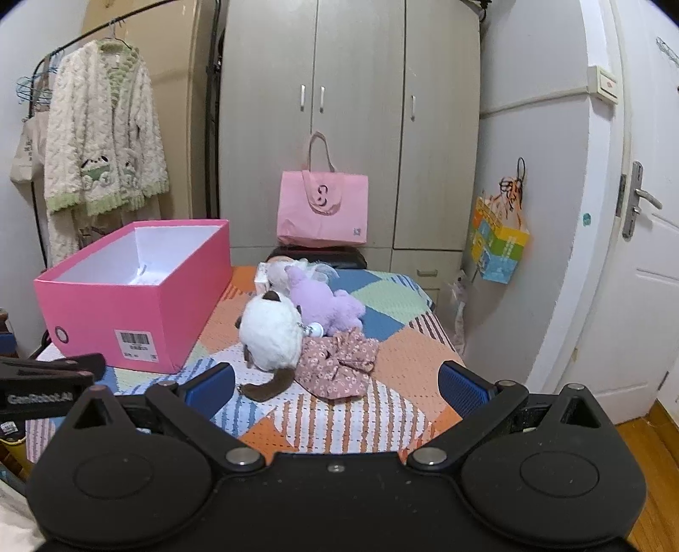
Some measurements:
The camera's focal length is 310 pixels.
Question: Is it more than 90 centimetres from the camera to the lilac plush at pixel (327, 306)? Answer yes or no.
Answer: no

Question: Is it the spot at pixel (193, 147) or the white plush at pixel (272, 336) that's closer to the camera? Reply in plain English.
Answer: Comparing the spot at pixel (193, 147) with the white plush at pixel (272, 336), the nearer to the camera is the white plush at pixel (272, 336).

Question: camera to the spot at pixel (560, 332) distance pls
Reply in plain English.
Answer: The picture puts the spot at pixel (560, 332) at a depth of 76.2 centimetres.

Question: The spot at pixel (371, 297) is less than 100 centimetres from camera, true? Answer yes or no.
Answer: yes

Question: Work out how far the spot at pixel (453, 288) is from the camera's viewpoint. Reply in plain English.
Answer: In camera coordinates, the spot at pixel (453, 288) has a depth of 132.6 centimetres.

